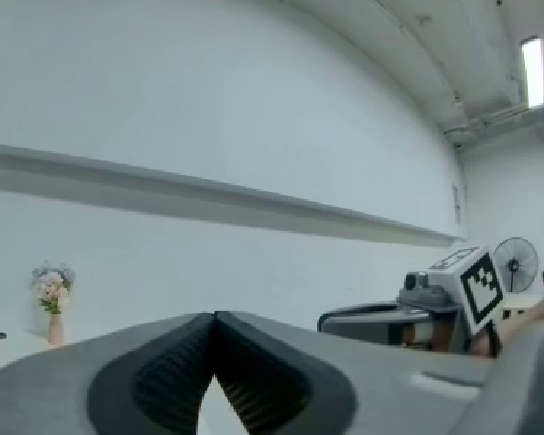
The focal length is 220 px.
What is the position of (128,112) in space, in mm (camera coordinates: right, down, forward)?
(-535, -414, 676)

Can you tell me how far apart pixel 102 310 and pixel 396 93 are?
119.50 inches

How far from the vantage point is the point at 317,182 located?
1197 millimetres

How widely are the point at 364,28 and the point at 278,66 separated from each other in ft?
4.155

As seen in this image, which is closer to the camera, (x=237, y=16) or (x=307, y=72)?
(x=237, y=16)

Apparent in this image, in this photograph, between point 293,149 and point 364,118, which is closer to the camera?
point 293,149

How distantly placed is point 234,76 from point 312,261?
3.618 ft

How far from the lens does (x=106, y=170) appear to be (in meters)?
0.724

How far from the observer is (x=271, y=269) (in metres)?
1.160

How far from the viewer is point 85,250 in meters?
0.670

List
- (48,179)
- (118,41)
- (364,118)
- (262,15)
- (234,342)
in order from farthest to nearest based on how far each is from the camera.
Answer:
(364,118) > (262,15) > (118,41) > (48,179) > (234,342)

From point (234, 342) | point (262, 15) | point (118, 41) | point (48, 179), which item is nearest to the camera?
point (234, 342)

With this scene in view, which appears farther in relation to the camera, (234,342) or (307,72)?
(307,72)

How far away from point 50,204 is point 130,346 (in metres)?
0.986

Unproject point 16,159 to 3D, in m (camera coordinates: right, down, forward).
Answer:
(-1.034, -0.244, 0.505)

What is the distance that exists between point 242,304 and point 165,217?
56.9 cm

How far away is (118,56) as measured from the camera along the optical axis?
25.83 inches

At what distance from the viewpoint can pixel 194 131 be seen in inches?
32.56

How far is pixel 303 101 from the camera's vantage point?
48.57 inches

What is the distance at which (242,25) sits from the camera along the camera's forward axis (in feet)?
3.489

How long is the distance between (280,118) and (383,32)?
168.6 cm

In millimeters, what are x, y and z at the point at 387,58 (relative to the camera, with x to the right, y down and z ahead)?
(1303, -1616, 1992)

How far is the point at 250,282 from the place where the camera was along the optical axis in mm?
1088
